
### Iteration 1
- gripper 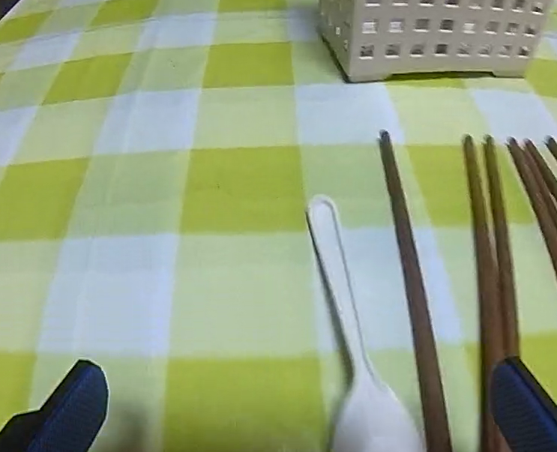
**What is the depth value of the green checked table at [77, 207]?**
214 millimetres.

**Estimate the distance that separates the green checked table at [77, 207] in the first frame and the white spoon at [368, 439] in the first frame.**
171 millimetres.


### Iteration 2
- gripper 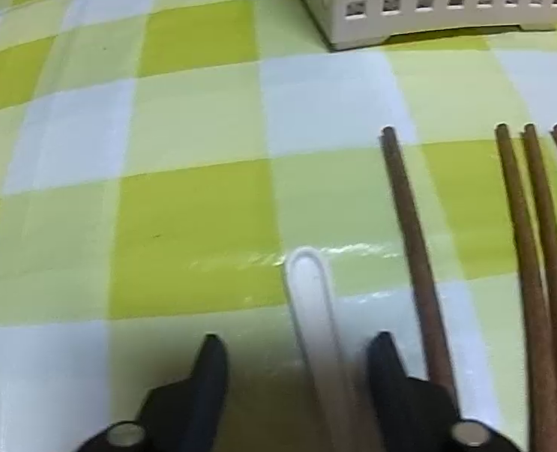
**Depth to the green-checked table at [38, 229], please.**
158 millimetres.


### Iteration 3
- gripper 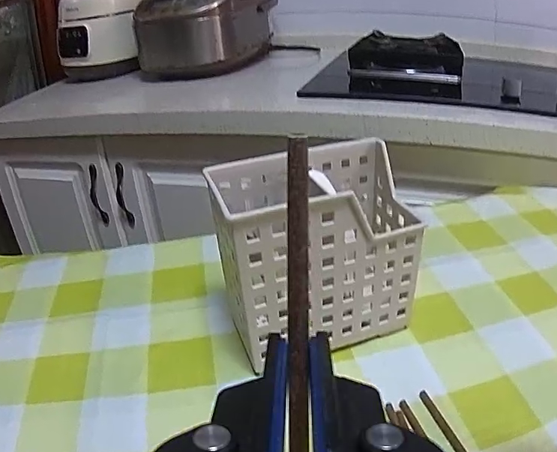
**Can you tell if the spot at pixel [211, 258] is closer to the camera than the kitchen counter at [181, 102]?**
Yes.

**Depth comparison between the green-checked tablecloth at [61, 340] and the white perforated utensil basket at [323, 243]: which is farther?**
The green-checked tablecloth.

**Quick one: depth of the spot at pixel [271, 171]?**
358 millimetres.


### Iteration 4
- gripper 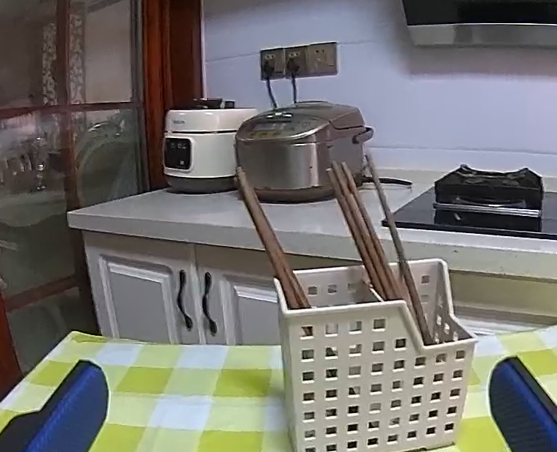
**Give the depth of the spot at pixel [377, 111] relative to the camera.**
1244 millimetres.

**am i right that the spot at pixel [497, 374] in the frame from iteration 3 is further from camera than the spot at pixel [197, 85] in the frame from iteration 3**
No.

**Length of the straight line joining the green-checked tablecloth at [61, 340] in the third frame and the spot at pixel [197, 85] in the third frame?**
608 millimetres.

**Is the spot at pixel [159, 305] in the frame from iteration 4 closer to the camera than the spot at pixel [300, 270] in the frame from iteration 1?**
No.

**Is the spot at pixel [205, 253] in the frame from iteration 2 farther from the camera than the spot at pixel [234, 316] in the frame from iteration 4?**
No.

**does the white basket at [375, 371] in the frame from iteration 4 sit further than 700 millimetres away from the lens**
No.

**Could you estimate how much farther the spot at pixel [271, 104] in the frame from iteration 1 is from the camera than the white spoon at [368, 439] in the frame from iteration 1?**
137 millimetres.

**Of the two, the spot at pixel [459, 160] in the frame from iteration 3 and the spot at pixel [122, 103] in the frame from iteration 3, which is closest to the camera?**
The spot at pixel [459, 160] in the frame from iteration 3.

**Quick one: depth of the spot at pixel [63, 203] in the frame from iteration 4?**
1248 millimetres.

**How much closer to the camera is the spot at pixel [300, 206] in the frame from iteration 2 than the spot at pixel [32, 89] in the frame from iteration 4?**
949 millimetres.

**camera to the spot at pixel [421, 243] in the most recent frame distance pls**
648 millimetres.

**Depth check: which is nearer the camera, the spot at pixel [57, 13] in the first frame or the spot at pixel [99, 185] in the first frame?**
The spot at pixel [99, 185] in the first frame.

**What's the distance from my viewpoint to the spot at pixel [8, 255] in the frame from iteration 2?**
153 millimetres.

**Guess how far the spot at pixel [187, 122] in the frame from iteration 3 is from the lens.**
714 millimetres.

